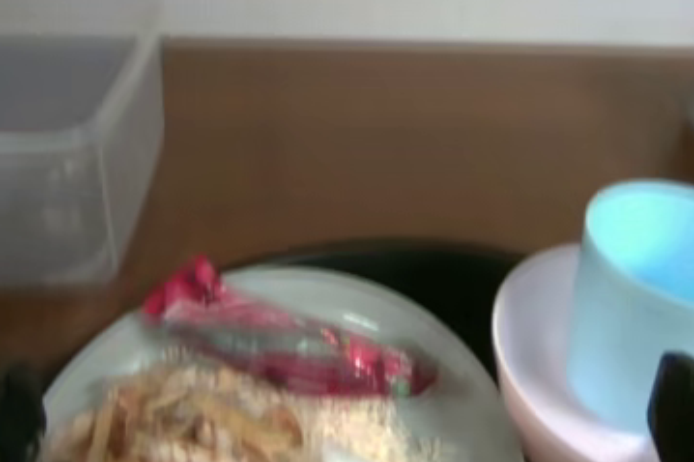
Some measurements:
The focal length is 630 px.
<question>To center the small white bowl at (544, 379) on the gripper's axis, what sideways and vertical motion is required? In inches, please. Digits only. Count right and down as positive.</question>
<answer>[3.3, 5.1]</answer>
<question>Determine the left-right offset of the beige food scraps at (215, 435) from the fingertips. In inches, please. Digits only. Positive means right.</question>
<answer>-1.9</answer>
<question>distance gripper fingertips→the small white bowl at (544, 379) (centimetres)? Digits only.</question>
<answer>20.3</answer>
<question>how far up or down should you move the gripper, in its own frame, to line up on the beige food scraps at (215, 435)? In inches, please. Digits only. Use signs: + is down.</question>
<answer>4.5</answer>
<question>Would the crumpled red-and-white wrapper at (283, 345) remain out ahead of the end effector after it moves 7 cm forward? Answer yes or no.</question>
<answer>yes</answer>
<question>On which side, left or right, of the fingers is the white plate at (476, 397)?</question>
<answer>right</answer>
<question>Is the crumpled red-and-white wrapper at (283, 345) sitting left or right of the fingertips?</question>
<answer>left</answer>
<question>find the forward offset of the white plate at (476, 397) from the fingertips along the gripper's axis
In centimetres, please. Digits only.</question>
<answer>11.9</answer>
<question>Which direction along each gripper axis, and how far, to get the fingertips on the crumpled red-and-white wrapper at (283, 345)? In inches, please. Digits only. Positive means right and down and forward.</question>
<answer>[-1.1, 4.5, 5.4]</answer>
